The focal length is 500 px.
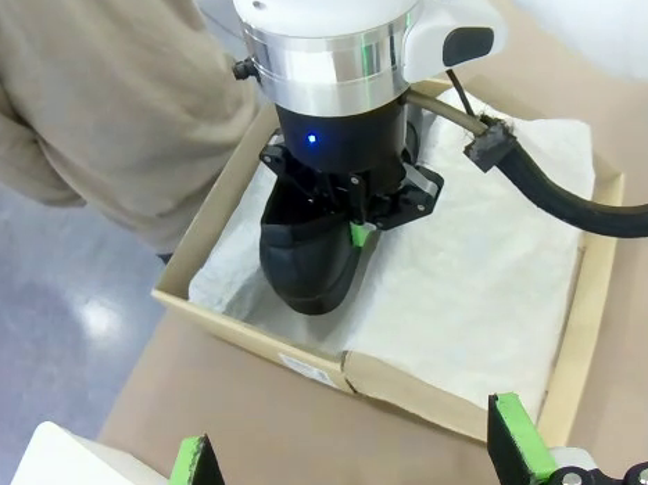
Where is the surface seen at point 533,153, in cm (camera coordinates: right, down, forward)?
(22.6, -9.8, 50.7)

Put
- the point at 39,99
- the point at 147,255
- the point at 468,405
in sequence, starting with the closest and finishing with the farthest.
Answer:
the point at 468,405 < the point at 39,99 < the point at 147,255

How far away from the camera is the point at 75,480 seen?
0.450 m

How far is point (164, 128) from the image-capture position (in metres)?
0.651

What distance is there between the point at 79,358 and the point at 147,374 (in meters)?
1.382

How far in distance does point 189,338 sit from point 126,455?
16.0 centimetres

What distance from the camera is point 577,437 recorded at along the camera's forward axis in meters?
0.433

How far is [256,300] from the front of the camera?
1.787 ft

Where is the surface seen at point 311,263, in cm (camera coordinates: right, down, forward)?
(-0.9, 1.6, 37.6)

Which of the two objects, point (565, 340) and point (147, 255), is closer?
point (565, 340)

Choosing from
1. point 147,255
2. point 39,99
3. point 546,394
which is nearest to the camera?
point 546,394

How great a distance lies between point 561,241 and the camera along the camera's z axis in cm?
51.4

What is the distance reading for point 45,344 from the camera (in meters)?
1.802

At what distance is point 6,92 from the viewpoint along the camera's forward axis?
0.506m

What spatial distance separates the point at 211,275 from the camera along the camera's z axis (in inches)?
20.88

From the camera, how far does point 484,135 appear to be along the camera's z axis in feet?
0.868

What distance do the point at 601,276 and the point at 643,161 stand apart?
204 millimetres

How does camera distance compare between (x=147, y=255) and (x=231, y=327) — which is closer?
(x=231, y=327)

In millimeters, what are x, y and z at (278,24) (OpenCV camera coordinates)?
(-18, -91, 195)

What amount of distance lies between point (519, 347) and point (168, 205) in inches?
21.74

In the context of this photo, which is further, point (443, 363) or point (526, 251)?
point (526, 251)

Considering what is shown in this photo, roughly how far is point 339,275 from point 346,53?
22.4 centimetres

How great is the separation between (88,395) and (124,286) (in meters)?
0.441
